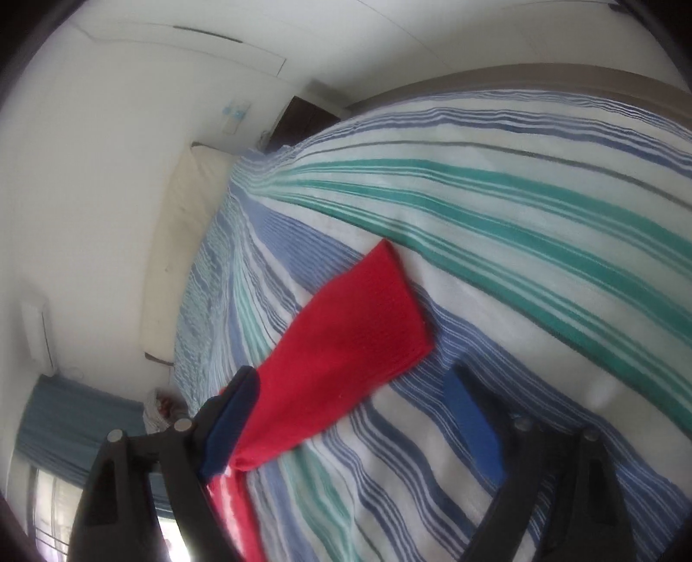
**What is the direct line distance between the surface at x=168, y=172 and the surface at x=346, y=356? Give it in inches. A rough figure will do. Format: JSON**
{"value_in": 74}

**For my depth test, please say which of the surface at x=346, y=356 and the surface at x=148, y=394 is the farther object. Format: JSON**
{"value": "surface at x=148, y=394"}

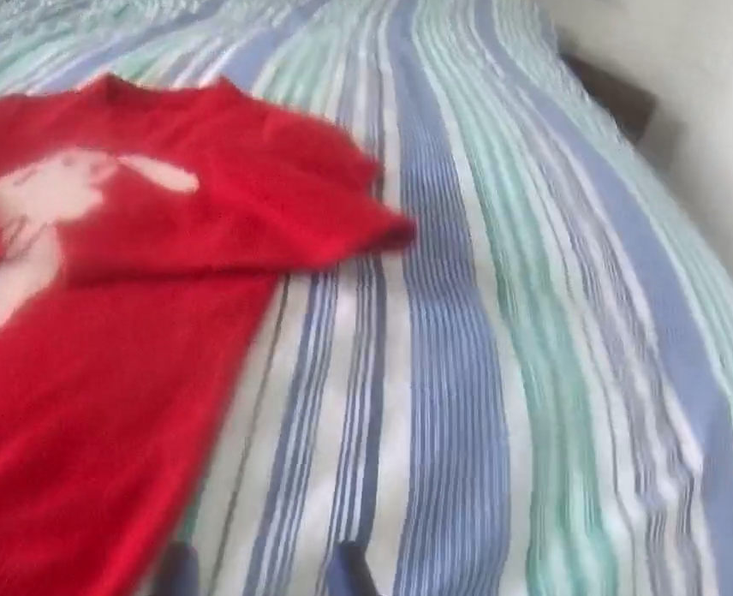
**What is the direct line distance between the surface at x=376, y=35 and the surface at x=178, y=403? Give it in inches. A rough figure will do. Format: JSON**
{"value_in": 34}

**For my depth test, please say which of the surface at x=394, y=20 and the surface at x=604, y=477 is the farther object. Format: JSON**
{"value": "surface at x=394, y=20"}

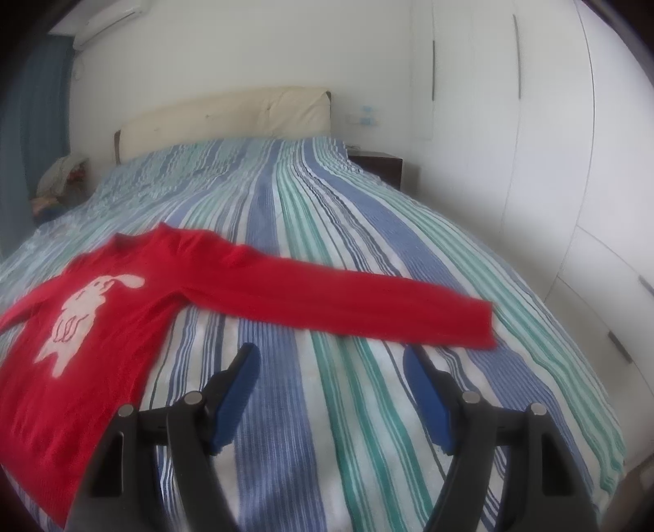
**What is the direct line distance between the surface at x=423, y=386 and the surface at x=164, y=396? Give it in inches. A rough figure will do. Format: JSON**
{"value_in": 7}

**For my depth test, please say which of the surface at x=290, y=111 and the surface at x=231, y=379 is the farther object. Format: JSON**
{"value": "surface at x=290, y=111"}

